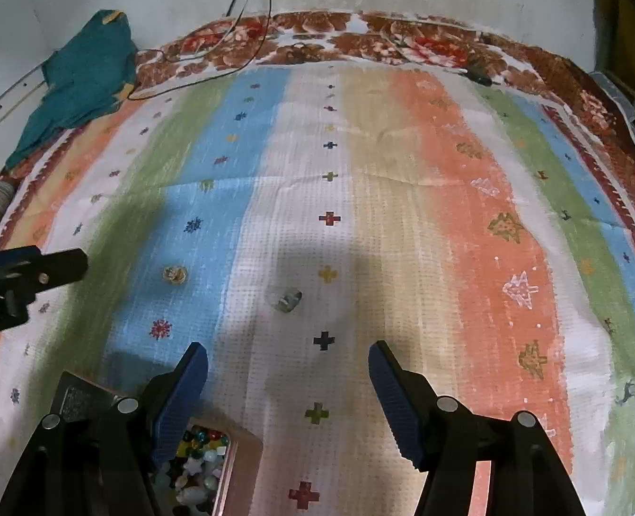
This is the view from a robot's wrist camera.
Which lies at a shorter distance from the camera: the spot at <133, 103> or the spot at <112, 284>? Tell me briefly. I'd say the spot at <112, 284>.
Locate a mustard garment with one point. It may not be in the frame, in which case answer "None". None
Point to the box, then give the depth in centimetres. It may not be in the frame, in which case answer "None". <242, 455>, 12.1 centimeters
